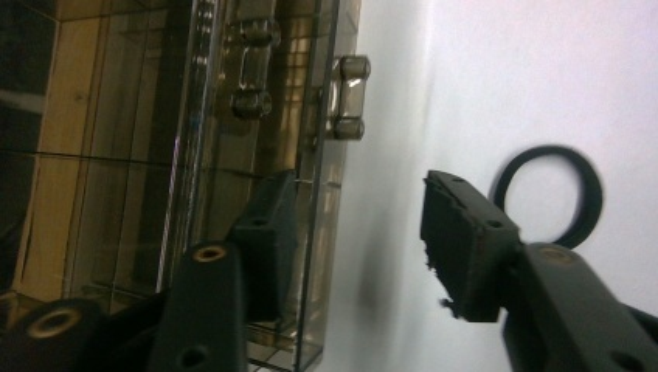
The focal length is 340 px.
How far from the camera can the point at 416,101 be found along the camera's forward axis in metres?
0.18

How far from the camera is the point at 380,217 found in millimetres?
184

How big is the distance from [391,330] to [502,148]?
0.11 meters

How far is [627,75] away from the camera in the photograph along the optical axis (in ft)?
0.50

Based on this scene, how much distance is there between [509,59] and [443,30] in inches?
1.48

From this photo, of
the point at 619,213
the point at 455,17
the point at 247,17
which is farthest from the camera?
the point at 455,17

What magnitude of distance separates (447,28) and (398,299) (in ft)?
0.48

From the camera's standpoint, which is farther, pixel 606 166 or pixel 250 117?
pixel 606 166

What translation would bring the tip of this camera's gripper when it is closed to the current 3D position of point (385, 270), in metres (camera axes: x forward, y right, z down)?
(0.068, 0.021, 0.038)

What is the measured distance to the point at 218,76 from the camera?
10.8 centimetres

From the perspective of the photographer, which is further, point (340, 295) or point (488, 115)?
point (340, 295)

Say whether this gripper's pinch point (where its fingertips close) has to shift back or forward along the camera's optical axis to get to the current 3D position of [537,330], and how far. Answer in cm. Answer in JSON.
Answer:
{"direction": "back", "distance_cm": 5.4}

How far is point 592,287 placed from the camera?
0.06 meters

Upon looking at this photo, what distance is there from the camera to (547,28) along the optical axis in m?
0.16

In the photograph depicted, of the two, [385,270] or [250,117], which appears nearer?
[250,117]

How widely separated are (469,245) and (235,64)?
0.301 feet

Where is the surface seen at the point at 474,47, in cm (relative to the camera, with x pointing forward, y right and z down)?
(17.4, 7.5, -7.2)

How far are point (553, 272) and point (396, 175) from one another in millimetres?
122

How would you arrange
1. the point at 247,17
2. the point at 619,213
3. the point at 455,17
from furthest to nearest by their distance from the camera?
the point at 455,17 → the point at 619,213 → the point at 247,17

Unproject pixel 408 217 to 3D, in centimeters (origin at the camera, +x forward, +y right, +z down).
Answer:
(17.9, 4.2, 1.7)

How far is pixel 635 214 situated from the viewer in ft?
0.48

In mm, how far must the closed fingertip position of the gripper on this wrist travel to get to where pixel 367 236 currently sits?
76

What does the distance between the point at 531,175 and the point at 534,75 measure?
1.96 inches

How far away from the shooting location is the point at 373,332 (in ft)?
0.60

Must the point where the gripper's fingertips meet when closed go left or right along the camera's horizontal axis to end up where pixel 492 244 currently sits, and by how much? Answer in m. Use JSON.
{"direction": "right", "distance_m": 0.025}

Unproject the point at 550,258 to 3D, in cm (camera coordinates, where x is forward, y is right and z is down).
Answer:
(6.8, 4.5, 1.5)

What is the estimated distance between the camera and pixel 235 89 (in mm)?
114
